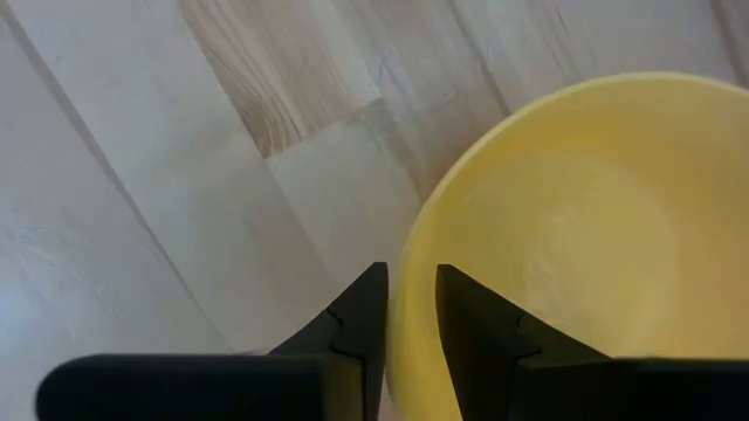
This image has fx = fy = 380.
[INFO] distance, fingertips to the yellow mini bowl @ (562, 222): 0.060 m.
